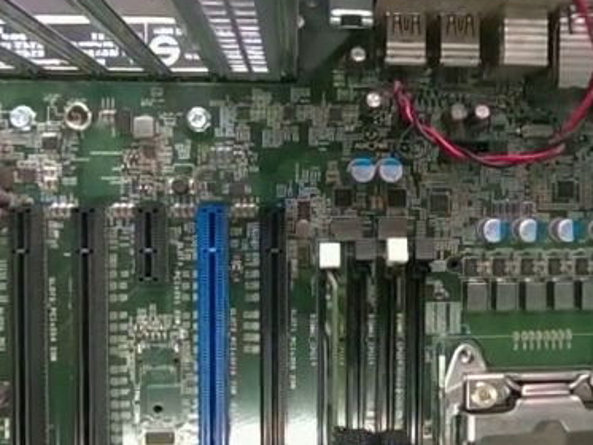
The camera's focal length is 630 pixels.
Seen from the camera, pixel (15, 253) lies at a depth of 21 centimeters.
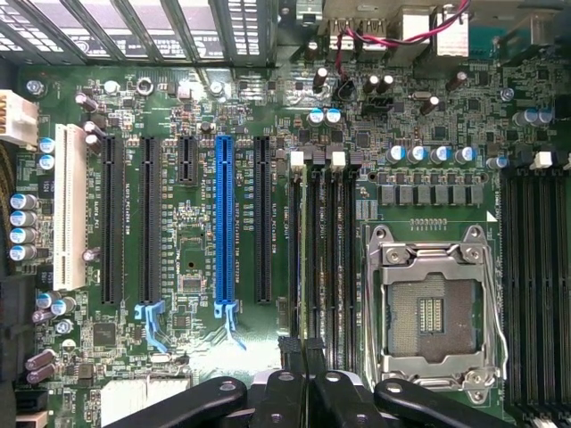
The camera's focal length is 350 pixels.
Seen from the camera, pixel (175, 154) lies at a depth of 20 centimeters.
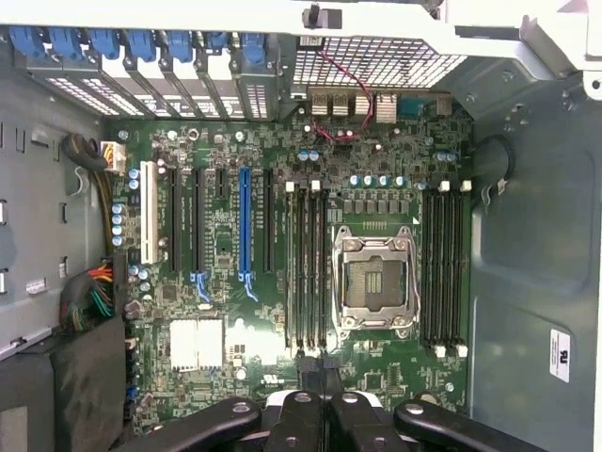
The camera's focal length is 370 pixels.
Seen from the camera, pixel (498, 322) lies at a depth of 31 centimeters.
